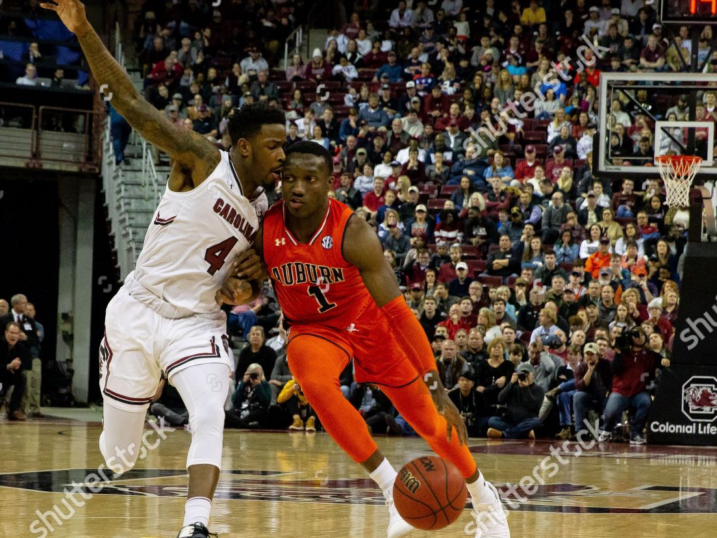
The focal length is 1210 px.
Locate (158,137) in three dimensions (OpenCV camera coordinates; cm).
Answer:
(-83, -55, 499)

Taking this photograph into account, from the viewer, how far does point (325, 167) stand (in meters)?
5.51

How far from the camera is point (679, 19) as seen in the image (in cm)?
1289

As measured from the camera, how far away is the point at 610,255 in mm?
16157

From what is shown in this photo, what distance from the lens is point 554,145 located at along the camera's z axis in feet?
61.6

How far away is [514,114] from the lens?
1992 centimetres

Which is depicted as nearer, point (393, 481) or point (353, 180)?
point (393, 481)

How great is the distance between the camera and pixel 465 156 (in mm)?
19288

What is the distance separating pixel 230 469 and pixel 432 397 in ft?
14.6

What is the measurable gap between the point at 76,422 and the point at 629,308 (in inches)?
292

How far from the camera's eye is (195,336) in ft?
16.7

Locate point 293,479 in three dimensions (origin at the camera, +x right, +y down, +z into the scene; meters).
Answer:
(-0.47, 1.52, 8.64)

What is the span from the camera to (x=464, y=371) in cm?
1444

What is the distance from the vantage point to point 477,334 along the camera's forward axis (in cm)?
1474

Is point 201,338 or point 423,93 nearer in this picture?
point 201,338

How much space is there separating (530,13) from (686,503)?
1625 centimetres

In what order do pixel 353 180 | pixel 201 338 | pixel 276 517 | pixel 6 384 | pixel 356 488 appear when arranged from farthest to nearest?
pixel 353 180 > pixel 6 384 > pixel 356 488 > pixel 276 517 > pixel 201 338

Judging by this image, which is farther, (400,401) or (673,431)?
(673,431)

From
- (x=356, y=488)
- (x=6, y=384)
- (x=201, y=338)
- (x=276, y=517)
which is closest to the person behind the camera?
(x=201, y=338)

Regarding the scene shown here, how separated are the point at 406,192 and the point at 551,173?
223cm

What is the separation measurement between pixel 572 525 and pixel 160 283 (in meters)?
2.56

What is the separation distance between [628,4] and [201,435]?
18.9m

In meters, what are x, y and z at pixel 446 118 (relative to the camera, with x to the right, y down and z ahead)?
(1.48, -2.53, 20.34)
